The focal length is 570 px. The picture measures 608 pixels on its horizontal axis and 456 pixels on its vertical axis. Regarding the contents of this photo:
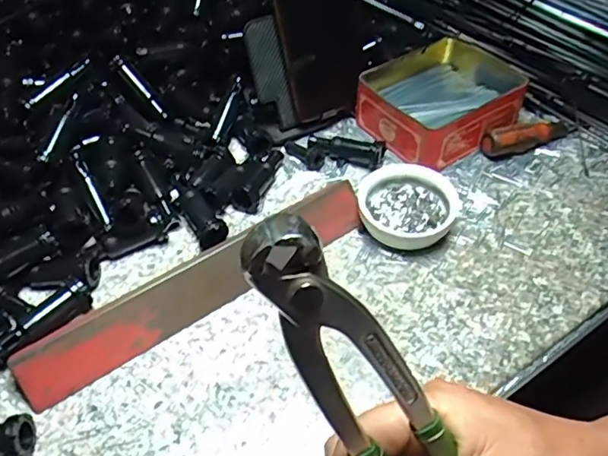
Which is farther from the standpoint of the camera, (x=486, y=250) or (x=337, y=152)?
(x=337, y=152)

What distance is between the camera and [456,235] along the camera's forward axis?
16.96 inches

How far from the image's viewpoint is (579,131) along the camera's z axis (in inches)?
19.91

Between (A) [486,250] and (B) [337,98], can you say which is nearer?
(A) [486,250]

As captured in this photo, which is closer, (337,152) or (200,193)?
(200,193)

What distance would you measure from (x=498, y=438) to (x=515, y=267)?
0.207 m

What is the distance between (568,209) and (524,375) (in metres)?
0.156

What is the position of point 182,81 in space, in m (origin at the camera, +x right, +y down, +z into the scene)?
(-0.112, -0.134, 0.524)

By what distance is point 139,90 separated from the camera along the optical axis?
1.644 ft

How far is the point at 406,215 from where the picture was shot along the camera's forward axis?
43.5 cm

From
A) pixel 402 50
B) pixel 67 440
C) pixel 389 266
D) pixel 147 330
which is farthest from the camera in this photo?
pixel 402 50

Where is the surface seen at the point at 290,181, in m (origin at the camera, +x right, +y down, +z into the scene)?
(-0.011, -0.039, 0.480)

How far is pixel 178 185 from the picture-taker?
44.9 cm

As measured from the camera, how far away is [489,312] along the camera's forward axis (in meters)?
0.386

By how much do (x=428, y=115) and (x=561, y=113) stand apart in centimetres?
12.0

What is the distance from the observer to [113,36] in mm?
492

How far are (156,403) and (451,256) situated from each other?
0.749 feet

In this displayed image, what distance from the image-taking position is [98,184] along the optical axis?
1.404ft

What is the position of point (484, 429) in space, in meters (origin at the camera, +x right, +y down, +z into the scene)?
(0.072, 0.080, 0.227)

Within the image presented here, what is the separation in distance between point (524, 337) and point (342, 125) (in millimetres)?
253

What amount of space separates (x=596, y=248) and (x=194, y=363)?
0.300 m

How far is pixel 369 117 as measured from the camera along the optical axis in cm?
51.6

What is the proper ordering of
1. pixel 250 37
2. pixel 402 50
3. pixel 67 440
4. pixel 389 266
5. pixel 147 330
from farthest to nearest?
pixel 402 50
pixel 250 37
pixel 389 266
pixel 147 330
pixel 67 440
